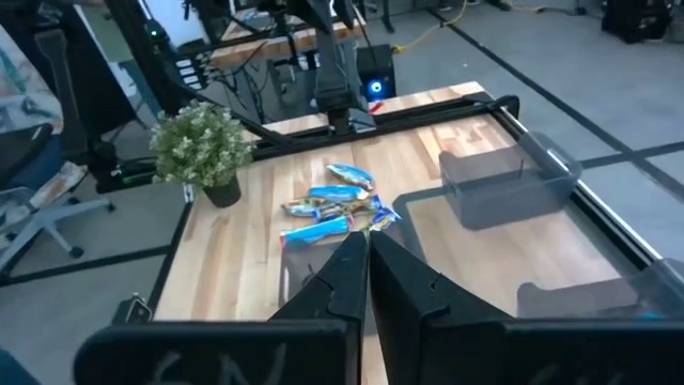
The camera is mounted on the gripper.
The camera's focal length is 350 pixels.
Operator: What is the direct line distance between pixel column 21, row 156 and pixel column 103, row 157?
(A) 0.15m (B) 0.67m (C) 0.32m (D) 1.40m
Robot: D
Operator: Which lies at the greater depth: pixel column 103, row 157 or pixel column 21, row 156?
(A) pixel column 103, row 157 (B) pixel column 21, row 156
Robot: B
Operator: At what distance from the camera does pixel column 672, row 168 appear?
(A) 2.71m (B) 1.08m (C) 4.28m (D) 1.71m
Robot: D
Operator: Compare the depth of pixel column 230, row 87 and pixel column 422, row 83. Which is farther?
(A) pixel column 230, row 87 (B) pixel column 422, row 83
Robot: B
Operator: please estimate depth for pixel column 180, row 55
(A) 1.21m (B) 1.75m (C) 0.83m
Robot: B
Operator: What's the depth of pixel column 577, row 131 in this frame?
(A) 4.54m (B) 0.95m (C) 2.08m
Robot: C
